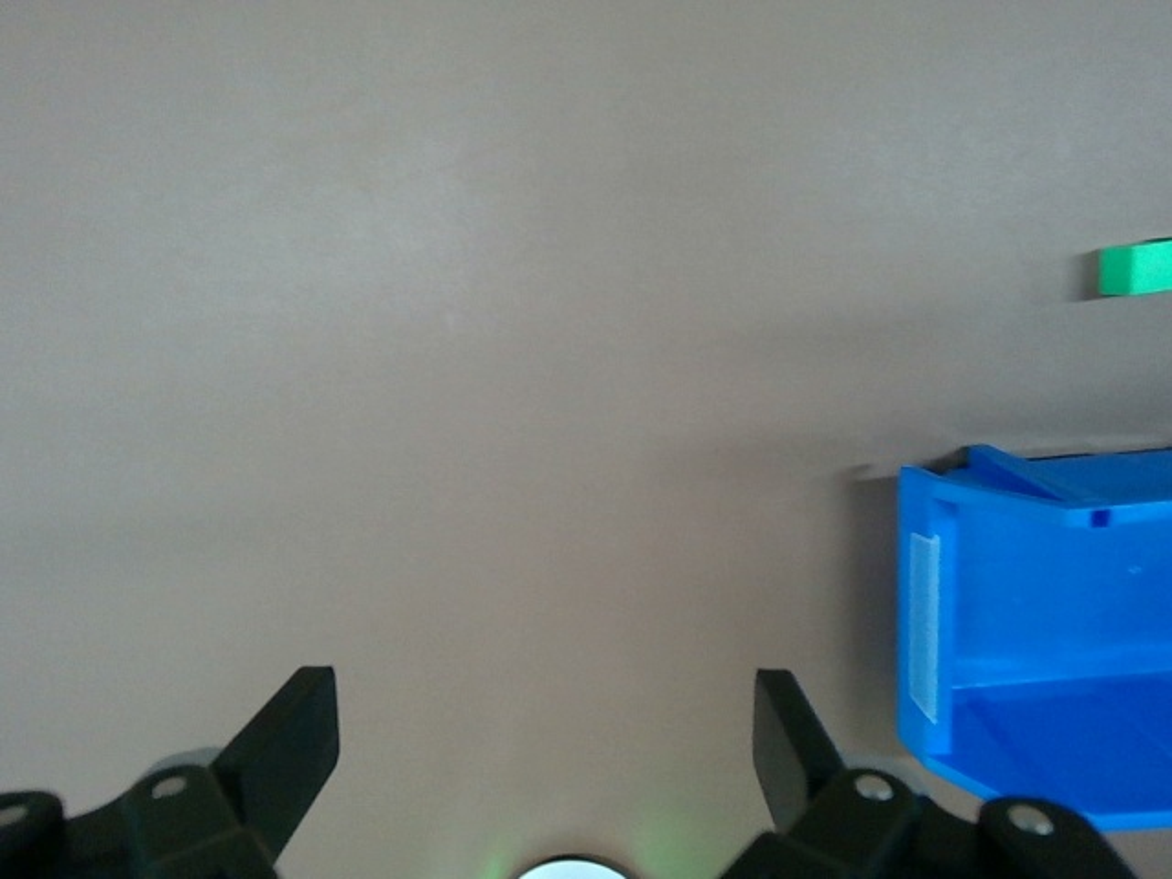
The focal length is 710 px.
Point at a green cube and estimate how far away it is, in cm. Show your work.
Location: (1136, 271)
Edge pixels: (1133, 244), (1133, 295)
Size in the image = 295 - 244 = 51 px
True size ~ 3.7 cm
Depth = focal length * true size / size in the image = 710 * 3.7 / 51 = 51.5 cm
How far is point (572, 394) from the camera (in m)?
0.573
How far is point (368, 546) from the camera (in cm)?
61.0
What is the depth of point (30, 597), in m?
0.634
